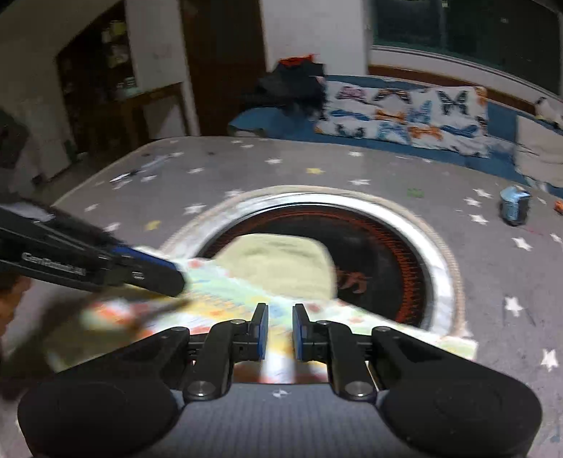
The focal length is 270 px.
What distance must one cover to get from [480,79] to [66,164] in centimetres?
537.5

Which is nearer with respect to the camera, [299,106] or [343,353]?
[343,353]

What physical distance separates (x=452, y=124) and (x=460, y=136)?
88mm

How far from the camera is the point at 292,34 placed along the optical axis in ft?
5.511

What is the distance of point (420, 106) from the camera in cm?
143.4

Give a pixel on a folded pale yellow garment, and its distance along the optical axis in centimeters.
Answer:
[276, 262], 24.6 centimeters

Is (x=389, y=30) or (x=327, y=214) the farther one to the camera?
(x=389, y=30)

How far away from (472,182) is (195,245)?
430mm

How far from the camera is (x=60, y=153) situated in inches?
119.18

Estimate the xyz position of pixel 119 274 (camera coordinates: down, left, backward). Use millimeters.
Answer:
(24, 88, -126)

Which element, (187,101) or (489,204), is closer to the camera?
(489,204)

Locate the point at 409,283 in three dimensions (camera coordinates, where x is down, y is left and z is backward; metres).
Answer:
(0.047, -0.114, -0.216)

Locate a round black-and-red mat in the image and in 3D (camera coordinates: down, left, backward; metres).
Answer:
(442, 277), at (0.042, -0.149, -0.214)

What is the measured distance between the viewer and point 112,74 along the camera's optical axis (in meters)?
2.606

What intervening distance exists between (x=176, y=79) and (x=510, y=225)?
2.902 m

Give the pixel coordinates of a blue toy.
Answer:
(515, 208)

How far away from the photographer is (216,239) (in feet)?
0.946

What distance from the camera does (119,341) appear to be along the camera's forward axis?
16.7 cm

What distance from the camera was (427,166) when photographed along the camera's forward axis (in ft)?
1.348

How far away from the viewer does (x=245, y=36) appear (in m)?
1.832
